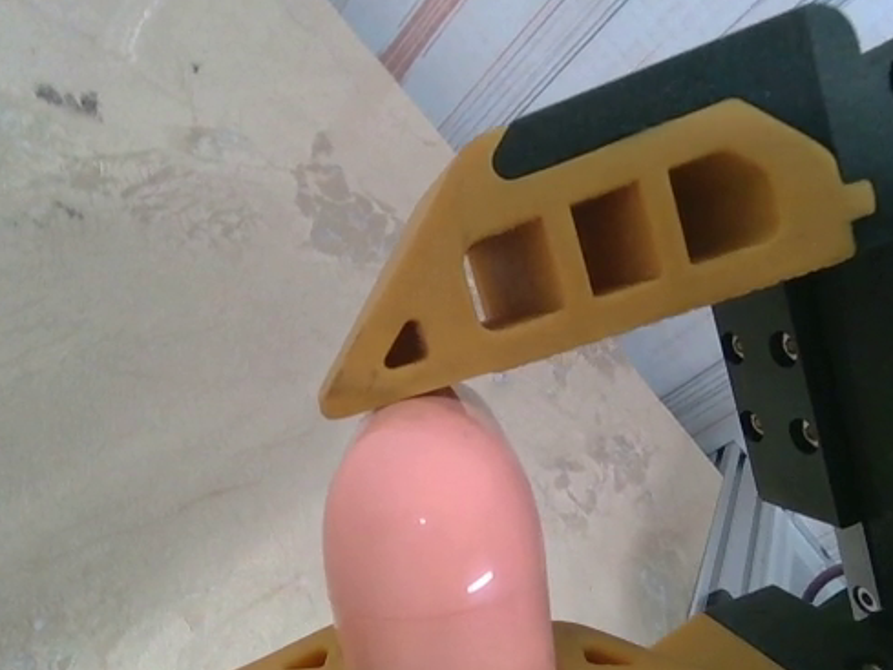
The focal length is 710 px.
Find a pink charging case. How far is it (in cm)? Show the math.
Pixel: (439, 603)
Edge pixels: (337, 628), (547, 603)
Size in pixels = √((547 - 337)² + (628 - 603)²) = 211 px
Physical size ≈ 1.9 cm
Depth = focal length · physical size / size in pixels = 710 · 1.9 / 211 = 6.4 cm
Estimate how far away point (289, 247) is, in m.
0.39
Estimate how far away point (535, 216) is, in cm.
7.8
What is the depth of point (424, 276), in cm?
8.1
